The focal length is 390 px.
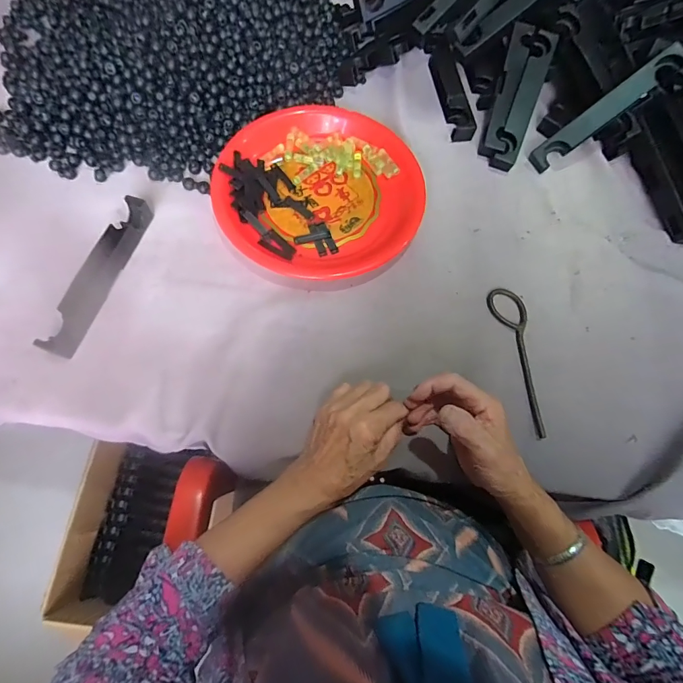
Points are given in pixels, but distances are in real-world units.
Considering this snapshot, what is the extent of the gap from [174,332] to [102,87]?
0.334 metres

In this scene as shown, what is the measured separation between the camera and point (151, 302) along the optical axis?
0.445 metres

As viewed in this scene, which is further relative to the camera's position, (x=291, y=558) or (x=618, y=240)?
(x=618, y=240)

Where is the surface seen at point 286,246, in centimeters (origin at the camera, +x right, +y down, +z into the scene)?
(-6.7, -11.7, 48.0)

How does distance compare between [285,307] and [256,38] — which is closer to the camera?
[285,307]

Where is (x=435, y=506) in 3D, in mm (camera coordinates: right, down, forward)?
(104, 184, 436)

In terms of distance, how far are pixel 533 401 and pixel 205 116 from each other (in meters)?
0.537

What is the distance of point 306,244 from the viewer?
0.483m

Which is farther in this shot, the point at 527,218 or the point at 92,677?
the point at 527,218

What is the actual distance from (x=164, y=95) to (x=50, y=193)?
0.190m

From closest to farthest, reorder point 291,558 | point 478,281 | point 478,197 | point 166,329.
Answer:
point 291,558
point 166,329
point 478,281
point 478,197

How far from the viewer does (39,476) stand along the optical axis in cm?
104.1

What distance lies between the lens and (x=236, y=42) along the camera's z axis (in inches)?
20.33

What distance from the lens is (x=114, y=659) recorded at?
29.0 cm

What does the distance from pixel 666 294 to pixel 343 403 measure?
43.3 cm

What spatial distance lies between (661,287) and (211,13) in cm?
67.1

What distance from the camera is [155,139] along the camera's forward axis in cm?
50.8

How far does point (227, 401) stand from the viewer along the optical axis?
0.413 meters

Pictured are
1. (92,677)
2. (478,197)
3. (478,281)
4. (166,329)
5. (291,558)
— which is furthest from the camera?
(478,197)

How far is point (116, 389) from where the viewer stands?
1.356 feet

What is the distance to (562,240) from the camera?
1.672ft

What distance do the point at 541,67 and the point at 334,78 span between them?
0.287 metres

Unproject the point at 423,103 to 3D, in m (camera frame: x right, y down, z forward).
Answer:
(0.122, -0.354, 0.584)
